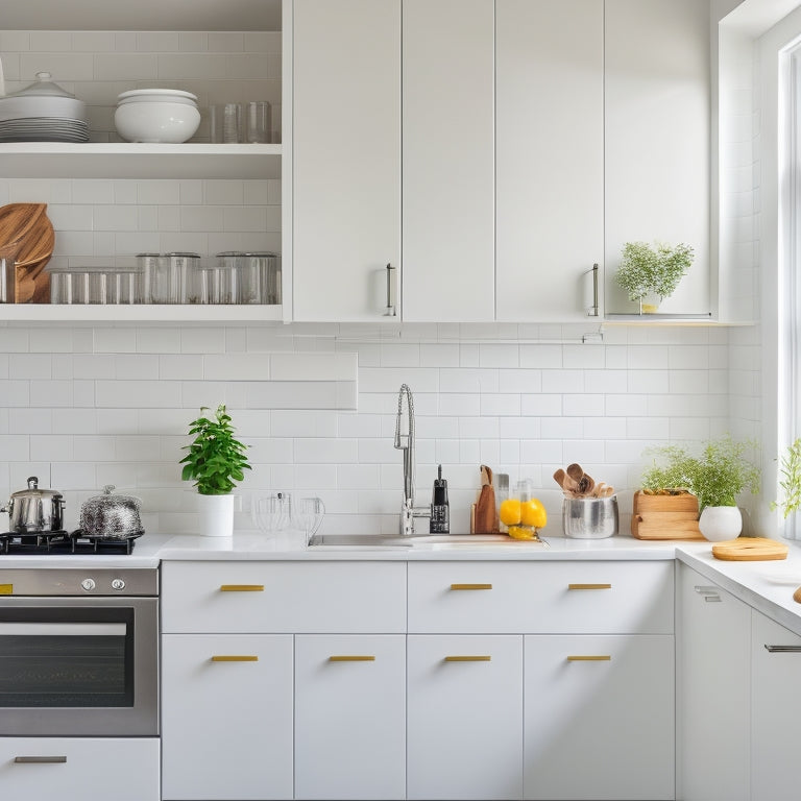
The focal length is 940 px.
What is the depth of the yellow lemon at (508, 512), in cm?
321.5
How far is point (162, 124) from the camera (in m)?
3.117
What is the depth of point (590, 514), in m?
3.197
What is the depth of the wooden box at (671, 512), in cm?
319.7
